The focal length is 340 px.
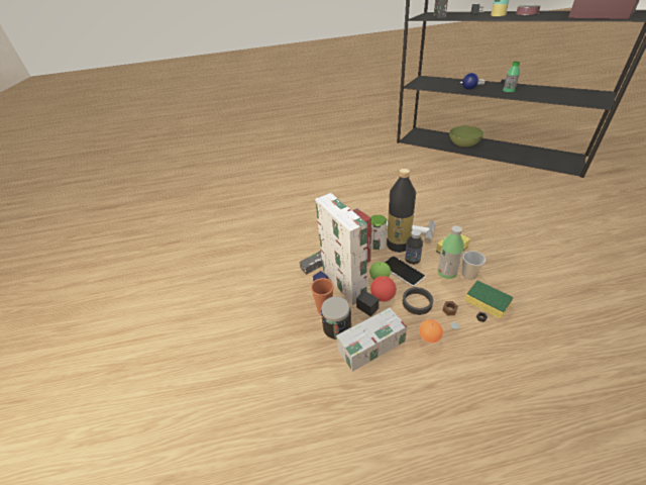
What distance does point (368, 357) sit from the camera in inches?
35.38

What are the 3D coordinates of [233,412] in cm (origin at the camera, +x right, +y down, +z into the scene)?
(-22.4, 42.6, 84.2)

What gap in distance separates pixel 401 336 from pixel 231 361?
0.48 meters

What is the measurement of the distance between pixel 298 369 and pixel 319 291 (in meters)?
0.24

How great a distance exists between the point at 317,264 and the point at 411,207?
1.234ft

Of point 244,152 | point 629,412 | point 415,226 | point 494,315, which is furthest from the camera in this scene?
point 244,152

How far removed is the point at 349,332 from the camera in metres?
0.91

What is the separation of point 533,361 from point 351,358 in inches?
18.92

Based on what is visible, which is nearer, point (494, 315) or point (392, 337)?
point (392, 337)

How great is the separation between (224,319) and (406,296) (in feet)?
1.91

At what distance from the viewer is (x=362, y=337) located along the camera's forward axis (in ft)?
2.93

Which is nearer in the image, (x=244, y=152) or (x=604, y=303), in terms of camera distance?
(x=604, y=303)

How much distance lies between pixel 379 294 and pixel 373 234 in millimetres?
261

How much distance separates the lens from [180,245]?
1.38m

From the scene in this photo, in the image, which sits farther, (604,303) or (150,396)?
(604,303)

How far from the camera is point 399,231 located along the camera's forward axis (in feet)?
3.87

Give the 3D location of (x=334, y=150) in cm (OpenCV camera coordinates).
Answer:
(6.7, -53.3, 193.8)

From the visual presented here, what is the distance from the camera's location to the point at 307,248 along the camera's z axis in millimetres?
1300

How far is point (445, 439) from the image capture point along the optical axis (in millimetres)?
760

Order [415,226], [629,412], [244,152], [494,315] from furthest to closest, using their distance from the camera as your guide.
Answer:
[244,152]
[415,226]
[494,315]
[629,412]

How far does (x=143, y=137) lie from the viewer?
2323mm

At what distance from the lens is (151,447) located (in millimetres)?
796

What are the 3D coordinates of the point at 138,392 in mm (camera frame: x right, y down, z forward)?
(-495, 403, 903)
